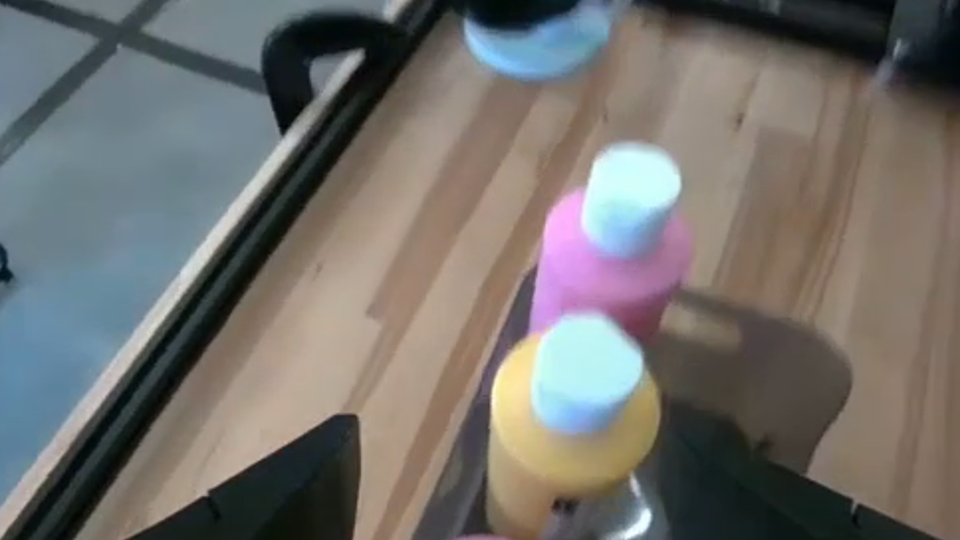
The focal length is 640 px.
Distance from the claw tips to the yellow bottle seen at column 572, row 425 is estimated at 2.8 inches.
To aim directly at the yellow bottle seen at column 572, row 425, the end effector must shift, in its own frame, down.
